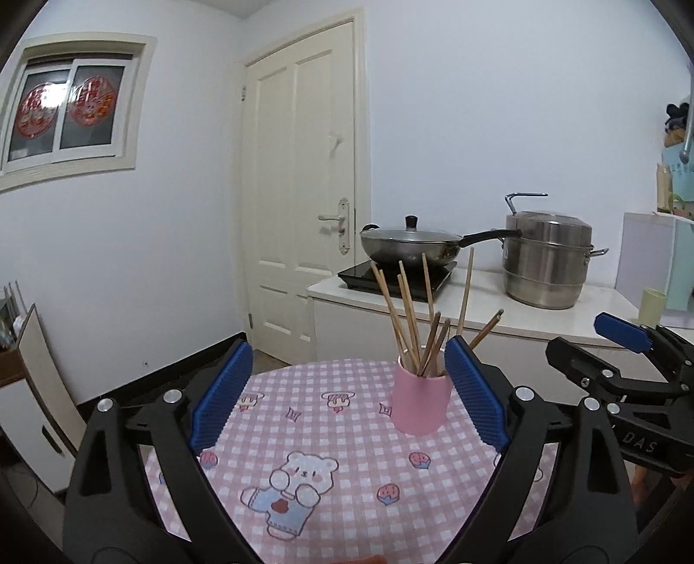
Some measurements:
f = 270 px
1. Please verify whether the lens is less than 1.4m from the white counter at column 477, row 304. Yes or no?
yes
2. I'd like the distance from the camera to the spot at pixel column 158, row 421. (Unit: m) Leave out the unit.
0.055
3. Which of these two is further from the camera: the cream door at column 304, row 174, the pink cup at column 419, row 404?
cream door
